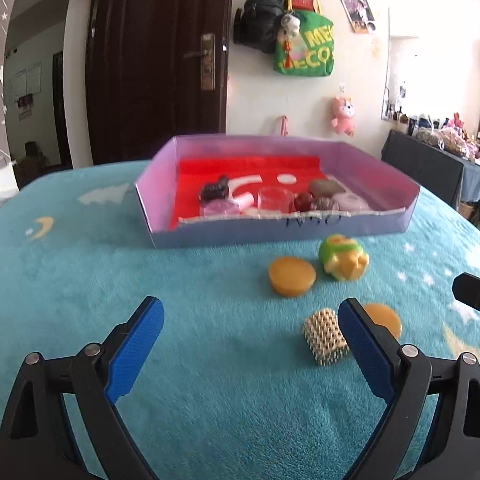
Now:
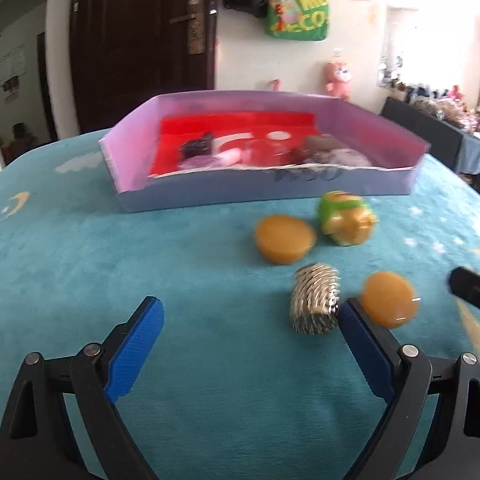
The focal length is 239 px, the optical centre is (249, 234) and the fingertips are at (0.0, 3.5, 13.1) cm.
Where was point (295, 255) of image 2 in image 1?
[300, 290]
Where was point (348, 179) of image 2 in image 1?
[348, 223]
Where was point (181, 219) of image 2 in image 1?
[205, 257]
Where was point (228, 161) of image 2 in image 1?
[243, 206]
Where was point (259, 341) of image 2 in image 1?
[272, 360]
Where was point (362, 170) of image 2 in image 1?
[360, 215]
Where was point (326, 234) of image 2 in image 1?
[327, 272]
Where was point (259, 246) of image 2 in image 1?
[271, 283]
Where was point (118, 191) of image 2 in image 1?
[151, 232]
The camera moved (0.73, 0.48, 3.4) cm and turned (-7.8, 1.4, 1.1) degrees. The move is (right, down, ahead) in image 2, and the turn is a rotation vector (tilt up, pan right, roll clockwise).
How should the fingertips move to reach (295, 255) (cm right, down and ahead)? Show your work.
Match in image 1: (300, 290)
Lens distortion: small
With the camera's turn undone = (300, 290) rotated by (7.8, -1.4, -1.1) degrees = (294, 255)
Shift in x = 294 − 295 = -1 px, too small to triangulate
Depth by eye ≈ 14.5 cm
Right of the camera = (x − centre x) × depth ÷ focal length = (295 − 249) × 14.5 ÷ 239 = 2.8 cm
Down from the camera = (y − centre y) × depth ÷ focal length = (255 − 234) × 14.5 ÷ 239 = 1.3 cm
From the fingertips = (right, down, depth) − fingertips = (2.8, 1.3, 14.5) − (0.0, 3.5, 13.1) = (2.8, -2.2, 1.4) cm
If I closed now, would that point be between the fingertips? no
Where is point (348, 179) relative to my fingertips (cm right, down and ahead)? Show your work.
Match in image 1: (348, 223)
Lens distortion: small
With the camera's turn undone = (348, 223) rotated by (7.8, -1.4, -1.1) degrees = (342, 188)
Shift in y = 188 − 179 = 9 px, too small to triangulate
Depth by eye ≈ 19.8 cm
Right of the camera ≈ 8.9 cm
Down from the camera ≈ -5.0 cm
From the fingertips = (right, down, depth) − fingertips = (8.9, -5.0, 19.8) − (0.0, 3.5, 13.1) = (8.9, -8.5, 6.7) cm
If I closed now, would that point be between the fingertips? no
